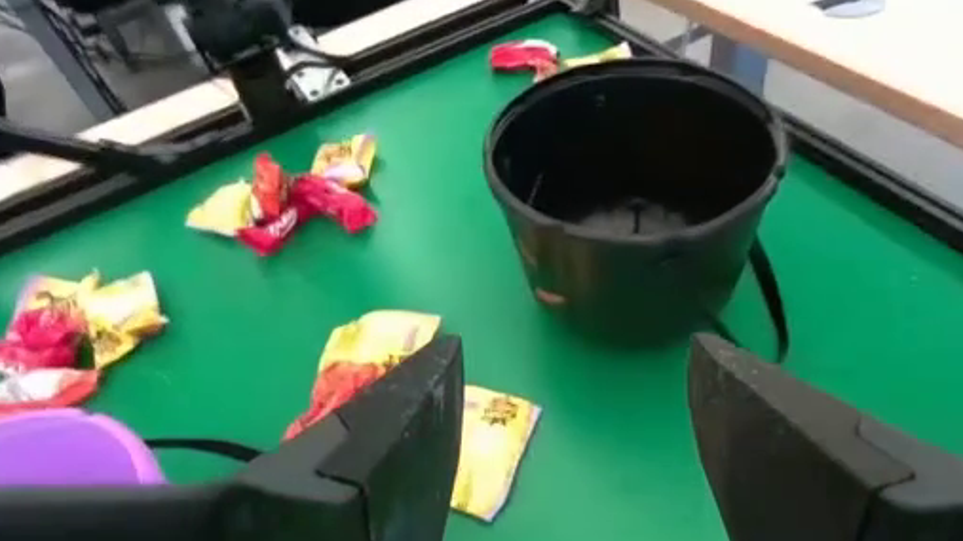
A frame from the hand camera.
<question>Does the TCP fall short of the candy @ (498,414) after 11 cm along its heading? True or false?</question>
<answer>True.</answer>
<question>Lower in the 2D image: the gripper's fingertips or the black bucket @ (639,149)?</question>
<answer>In the 2D image, the gripper's fingertips appear lower than the black bucket @ (639,149).</answer>
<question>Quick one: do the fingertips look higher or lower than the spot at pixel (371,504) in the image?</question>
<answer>In the image, the fingertips appear higher than the spot at pixel (371,504).</answer>
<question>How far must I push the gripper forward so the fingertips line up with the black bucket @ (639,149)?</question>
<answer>Looks like 36.5 cm.</answer>
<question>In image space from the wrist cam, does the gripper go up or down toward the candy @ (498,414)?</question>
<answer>The answer is down.</answer>
